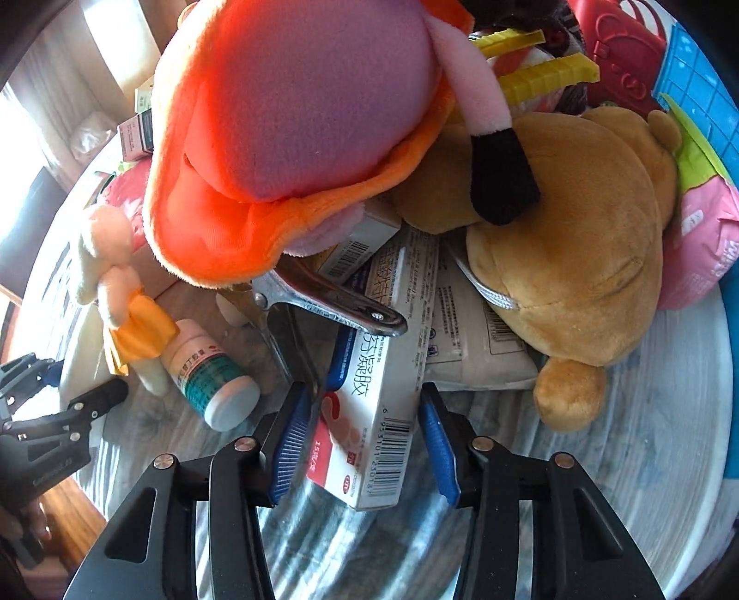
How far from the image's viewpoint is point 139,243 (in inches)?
5.01

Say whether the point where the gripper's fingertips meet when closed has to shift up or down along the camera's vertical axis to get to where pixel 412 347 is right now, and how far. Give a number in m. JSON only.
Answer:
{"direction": "up", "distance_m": 0.024}

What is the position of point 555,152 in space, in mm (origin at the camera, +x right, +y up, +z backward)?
(61, 52, -65)

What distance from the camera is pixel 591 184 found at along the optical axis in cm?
6.1

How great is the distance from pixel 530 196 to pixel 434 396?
0.078 m

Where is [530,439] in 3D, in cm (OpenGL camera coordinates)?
(8.8, -6.6, -12.3)

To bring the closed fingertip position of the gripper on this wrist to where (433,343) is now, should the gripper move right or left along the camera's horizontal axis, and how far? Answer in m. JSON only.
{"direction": "right", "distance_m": 0.029}

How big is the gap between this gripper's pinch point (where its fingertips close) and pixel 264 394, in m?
0.057

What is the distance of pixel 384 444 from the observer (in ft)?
0.326

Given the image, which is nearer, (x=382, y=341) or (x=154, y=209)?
(x=154, y=209)

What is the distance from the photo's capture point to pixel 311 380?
0.439 feet

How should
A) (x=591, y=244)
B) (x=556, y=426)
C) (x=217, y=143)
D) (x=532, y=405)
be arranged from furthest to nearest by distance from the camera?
1. (x=532, y=405)
2. (x=556, y=426)
3. (x=591, y=244)
4. (x=217, y=143)

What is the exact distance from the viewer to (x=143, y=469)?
0.127 m

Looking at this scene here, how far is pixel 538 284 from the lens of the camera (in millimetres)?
80

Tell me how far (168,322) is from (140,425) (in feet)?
0.302

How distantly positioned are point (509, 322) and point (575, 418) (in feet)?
0.178

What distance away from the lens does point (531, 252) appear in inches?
3.05

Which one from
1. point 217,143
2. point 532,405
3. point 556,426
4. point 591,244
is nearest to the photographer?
point 217,143

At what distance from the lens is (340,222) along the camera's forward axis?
0.077 meters

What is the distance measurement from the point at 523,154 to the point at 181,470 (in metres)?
0.136

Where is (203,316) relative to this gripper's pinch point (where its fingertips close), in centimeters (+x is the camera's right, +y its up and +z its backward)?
(-10.3, 3.6, -3.2)

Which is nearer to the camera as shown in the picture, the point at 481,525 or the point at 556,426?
the point at 481,525

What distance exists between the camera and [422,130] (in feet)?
0.218

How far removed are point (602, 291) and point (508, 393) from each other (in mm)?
81

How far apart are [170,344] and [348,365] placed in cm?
9.3

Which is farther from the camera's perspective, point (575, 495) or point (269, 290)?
point (269, 290)

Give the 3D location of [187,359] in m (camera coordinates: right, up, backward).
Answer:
(-0.087, -0.022, -0.119)
